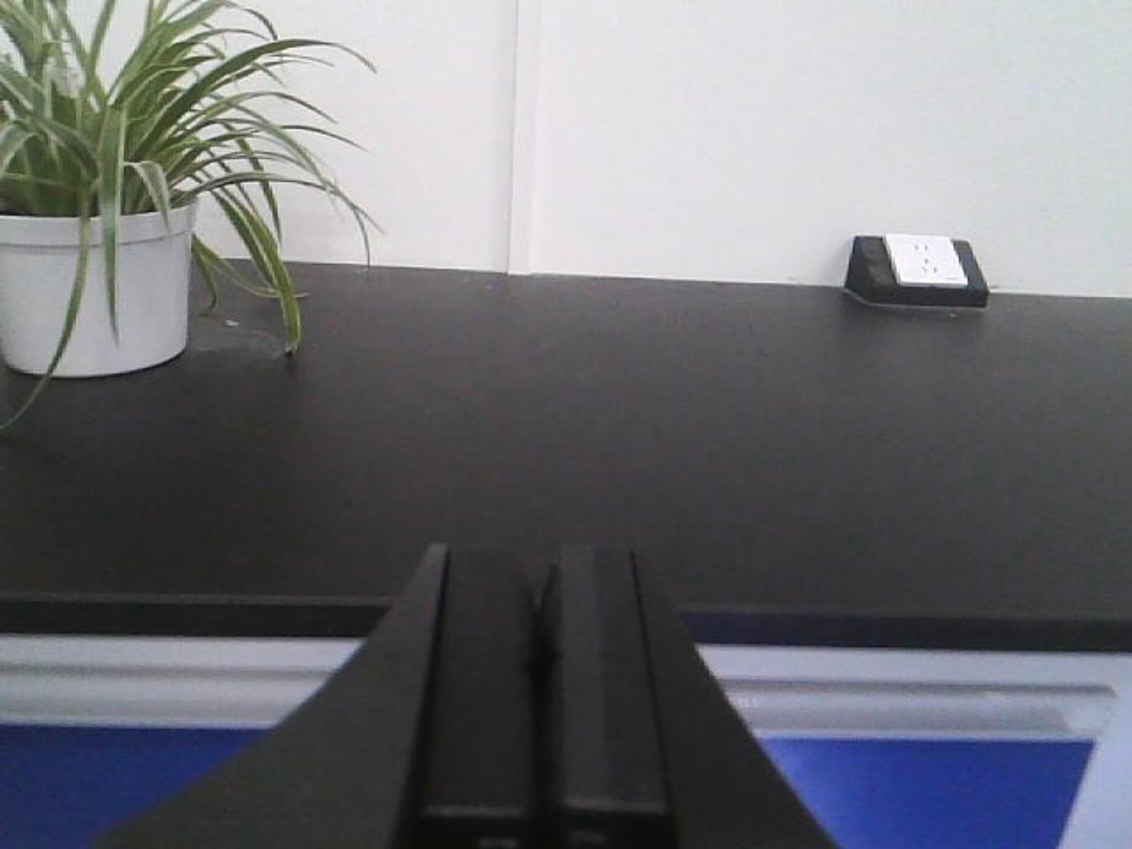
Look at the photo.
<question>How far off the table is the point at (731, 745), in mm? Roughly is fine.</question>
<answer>It's 197 mm up.</answer>
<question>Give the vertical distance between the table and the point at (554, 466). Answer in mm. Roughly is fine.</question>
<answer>It's 0 mm up.</answer>
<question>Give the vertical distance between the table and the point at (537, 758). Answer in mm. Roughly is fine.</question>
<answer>It's 194 mm up.</answer>
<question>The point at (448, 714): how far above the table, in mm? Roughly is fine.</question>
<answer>Its height is 193 mm.</answer>
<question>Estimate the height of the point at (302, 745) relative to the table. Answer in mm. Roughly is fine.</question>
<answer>Its height is 198 mm.</answer>
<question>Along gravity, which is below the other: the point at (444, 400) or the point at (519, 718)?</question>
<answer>It's the point at (444, 400).</answer>
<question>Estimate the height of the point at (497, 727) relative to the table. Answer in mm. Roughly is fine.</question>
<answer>It's 194 mm up.</answer>
